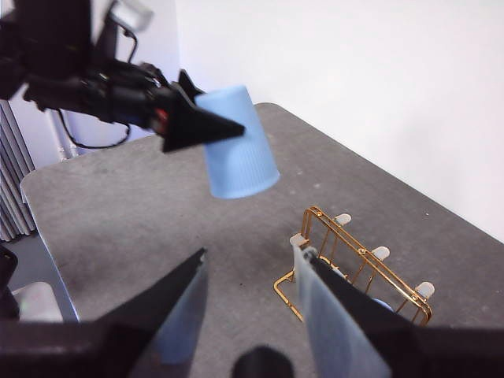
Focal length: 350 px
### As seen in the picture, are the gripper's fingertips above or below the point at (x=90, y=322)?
above

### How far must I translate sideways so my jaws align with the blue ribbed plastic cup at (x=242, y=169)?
left by 1.8 centimetres

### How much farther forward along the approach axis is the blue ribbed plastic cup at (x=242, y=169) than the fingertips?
27.1 centimetres

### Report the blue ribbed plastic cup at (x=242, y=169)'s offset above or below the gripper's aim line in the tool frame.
down by 5.2 centimetres

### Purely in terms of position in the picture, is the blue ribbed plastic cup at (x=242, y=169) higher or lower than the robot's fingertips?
higher

